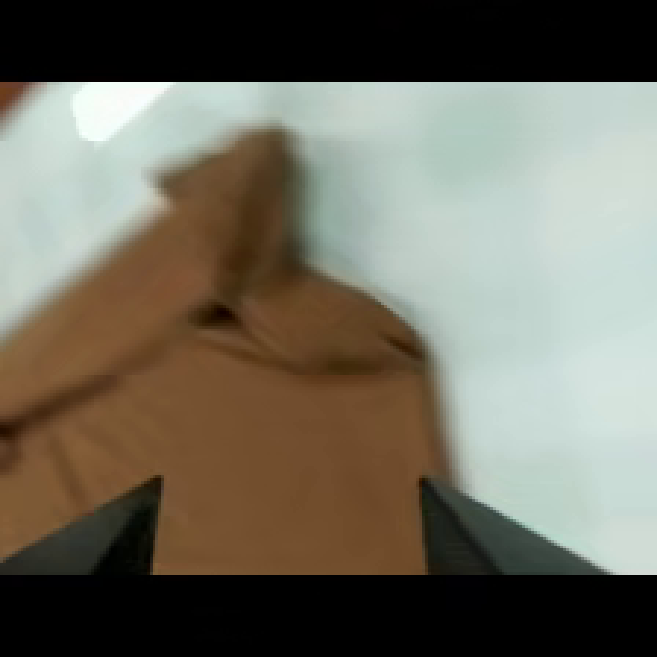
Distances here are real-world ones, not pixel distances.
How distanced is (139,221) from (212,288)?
7.3 centimetres

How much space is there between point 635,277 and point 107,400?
308mm

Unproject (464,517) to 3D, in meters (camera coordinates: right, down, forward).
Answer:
(0.044, 0.037, 0.163)

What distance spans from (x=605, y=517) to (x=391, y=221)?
149 millimetres

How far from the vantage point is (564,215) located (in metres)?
0.243

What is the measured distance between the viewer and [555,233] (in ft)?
0.808

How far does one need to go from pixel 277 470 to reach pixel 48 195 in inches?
9.26

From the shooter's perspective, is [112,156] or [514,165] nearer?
[514,165]

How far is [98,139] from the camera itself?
15.33 inches

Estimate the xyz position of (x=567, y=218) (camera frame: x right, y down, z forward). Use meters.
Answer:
(0.102, -0.053, 0.243)

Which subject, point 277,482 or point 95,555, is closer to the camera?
point 95,555

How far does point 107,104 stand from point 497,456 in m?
0.281

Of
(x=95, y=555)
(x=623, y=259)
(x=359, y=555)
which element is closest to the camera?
(x=95, y=555)

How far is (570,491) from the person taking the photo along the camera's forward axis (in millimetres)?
275

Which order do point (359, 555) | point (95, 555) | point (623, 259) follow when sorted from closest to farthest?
point (95, 555) < point (623, 259) < point (359, 555)

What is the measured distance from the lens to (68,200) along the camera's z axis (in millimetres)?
423

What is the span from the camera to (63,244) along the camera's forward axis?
0.439 meters

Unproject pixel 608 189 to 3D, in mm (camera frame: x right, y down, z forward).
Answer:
(111, -60, 231)

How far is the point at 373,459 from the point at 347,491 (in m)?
0.024

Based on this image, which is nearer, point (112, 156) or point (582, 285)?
point (582, 285)

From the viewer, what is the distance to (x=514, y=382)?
0.275 meters

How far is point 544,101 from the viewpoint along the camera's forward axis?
23.5 centimetres

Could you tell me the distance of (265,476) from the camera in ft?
1.193
